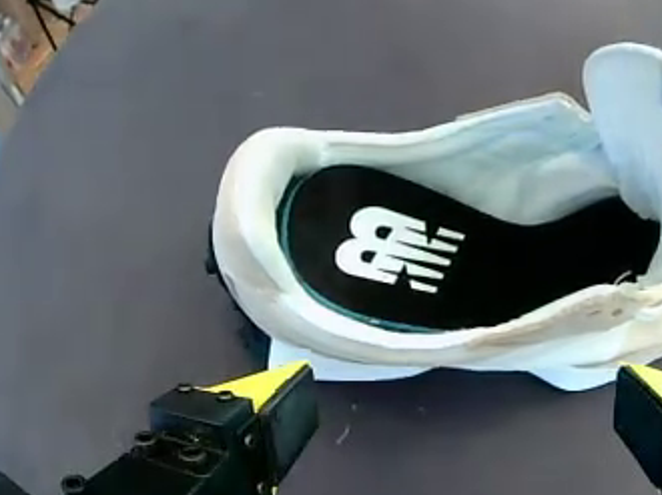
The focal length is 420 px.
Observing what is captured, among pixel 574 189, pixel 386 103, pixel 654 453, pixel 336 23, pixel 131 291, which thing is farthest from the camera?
pixel 336 23

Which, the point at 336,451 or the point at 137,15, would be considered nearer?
the point at 336,451

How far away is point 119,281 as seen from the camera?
233 mm

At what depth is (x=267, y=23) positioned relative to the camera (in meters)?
0.297

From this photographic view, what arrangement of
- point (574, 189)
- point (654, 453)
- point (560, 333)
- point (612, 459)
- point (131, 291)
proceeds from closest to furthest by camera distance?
point (654, 453), point (560, 333), point (574, 189), point (612, 459), point (131, 291)

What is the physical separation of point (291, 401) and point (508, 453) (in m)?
0.147

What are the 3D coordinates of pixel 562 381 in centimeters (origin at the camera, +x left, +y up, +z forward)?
(-10.9, -6.9, 17.8)

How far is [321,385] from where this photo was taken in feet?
0.678

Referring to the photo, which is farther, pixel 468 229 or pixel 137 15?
pixel 137 15

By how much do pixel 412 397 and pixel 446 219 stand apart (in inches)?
3.79

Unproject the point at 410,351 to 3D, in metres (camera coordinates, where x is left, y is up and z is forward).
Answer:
(-0.023, -0.032, 0.125)

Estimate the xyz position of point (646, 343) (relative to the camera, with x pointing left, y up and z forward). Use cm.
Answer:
(-13.9, -4.8, 14.9)

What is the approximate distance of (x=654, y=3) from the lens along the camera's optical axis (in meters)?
0.304

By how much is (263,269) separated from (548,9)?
1.135ft

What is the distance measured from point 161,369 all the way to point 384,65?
24.0cm

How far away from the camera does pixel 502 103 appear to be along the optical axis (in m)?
0.258

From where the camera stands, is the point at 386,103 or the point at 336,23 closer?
the point at 386,103

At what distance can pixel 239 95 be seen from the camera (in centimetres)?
27.2

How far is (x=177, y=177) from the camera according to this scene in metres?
0.253

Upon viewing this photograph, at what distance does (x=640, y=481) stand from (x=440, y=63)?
30.9cm

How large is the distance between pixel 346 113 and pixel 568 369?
0.652 ft

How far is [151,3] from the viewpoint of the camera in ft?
1.055

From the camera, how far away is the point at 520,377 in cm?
19.8
